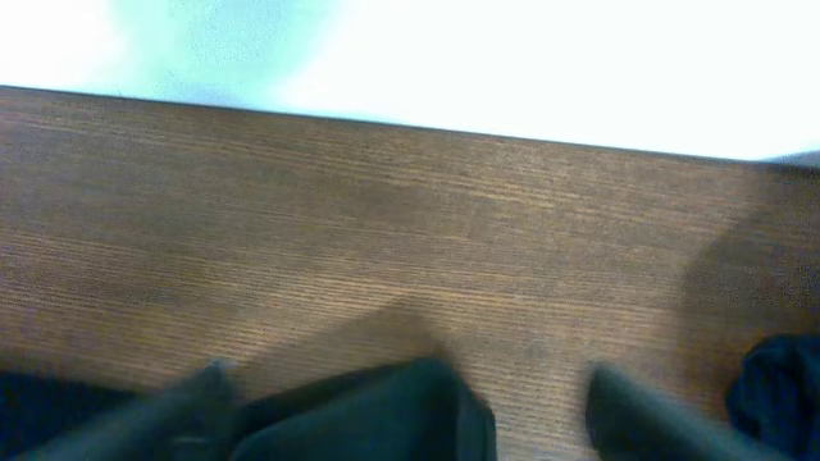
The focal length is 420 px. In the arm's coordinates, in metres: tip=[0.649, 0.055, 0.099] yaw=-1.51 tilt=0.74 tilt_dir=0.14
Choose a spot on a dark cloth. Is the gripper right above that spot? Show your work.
Dark cloth: at (773, 397)
Spot straight below the gripper: (421, 372)
Offset right in the image ≈ 0.131 m
Offset up in the image ≈ -0.008 m
Image right, in the arm's axes = (cos(yaw), sin(yaw)) = (cos(-1.51), sin(-1.51)) = (0.061, -0.998)
Image up, in the arm's axes = (-sin(yaw), cos(yaw)) = (0.998, 0.061)
Move = offset right × image right + offset up × image up = 0.131 × (0.061, -0.998) + (-0.008) × (0.998, 0.061) = (0.000, -0.131) m
New position = tip + move = (0.649, 0.055) + (0.000, -0.131) = (0.649, -0.076) m
Length of the move = √(0.000² + (-0.131)²) = 0.131 m
Lined up (within 0.02 m)? 0.131 ≥ 0.02, so no
